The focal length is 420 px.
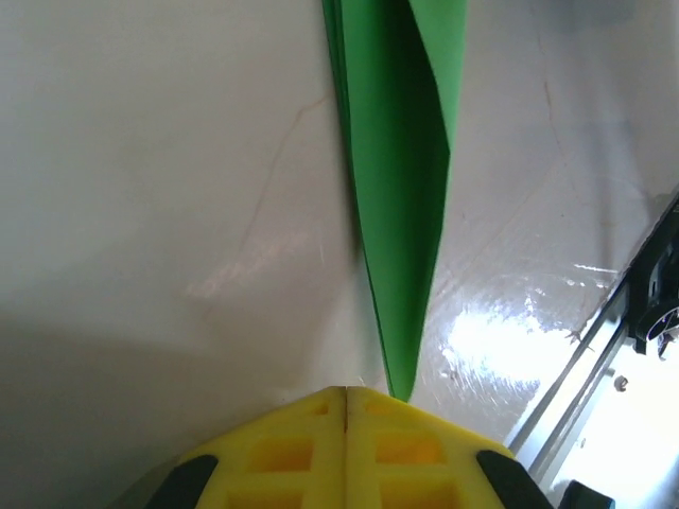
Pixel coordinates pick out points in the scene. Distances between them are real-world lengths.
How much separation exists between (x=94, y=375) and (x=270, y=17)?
6.5 centimetres

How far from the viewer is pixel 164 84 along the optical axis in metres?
0.06

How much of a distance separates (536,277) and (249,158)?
12.9 centimetres

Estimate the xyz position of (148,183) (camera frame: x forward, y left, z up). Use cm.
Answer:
(6.4, 2.9, 1.1)

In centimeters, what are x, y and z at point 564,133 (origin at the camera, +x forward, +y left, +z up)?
(15.6, -8.5, 4.6)

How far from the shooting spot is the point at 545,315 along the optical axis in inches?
6.80

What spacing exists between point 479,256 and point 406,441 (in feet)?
0.24

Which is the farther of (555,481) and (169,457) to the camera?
(555,481)

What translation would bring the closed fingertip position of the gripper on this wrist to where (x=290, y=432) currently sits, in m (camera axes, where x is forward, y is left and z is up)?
(-0.022, 0.010, 0.004)

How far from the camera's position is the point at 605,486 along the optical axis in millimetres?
291

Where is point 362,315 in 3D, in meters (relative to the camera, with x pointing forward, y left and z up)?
(0.100, -0.005, -0.015)

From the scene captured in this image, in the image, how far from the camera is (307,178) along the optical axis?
0.08 m

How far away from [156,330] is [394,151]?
0.06 meters

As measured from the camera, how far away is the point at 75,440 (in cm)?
6.3

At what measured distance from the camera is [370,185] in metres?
0.09

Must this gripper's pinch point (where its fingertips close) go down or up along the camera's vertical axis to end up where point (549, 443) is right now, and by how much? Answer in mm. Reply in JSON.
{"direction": "down", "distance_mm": 58}

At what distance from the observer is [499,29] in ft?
0.39

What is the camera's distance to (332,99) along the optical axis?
83 millimetres

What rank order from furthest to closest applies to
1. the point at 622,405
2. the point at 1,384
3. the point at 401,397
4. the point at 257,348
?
the point at 622,405 > the point at 401,397 > the point at 257,348 > the point at 1,384

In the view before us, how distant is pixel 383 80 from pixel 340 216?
31mm

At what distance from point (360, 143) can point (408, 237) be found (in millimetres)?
26

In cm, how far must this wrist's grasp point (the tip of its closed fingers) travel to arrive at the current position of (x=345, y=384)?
0.8

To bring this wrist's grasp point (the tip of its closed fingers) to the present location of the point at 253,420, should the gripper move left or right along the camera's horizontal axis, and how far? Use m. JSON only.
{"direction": "left", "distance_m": 0.018}

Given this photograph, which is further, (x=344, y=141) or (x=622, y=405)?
(x=622, y=405)

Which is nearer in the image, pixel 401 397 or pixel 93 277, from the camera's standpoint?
pixel 93 277

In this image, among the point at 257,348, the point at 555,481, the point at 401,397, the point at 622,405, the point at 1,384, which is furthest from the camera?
the point at 622,405

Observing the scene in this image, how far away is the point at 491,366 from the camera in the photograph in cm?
14.9
